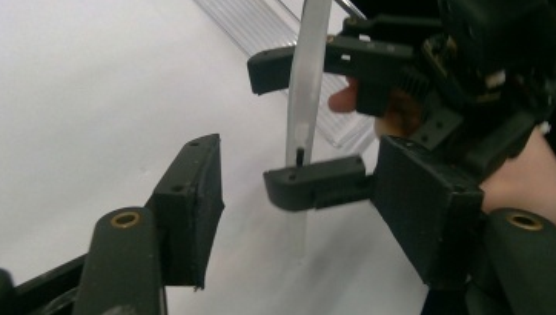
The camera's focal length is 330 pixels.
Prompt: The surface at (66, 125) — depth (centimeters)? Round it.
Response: The surface at (66, 125) sits about 23 centimeters away.

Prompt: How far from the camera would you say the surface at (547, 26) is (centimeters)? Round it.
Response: That's 13 centimeters.

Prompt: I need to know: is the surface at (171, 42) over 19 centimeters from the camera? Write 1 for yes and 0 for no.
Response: 1

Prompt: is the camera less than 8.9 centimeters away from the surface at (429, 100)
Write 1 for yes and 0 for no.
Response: 0

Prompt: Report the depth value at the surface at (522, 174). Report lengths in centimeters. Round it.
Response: Somewhere near 20 centimeters.

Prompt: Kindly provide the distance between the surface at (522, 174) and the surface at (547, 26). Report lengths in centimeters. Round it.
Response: Roughly 10 centimeters.

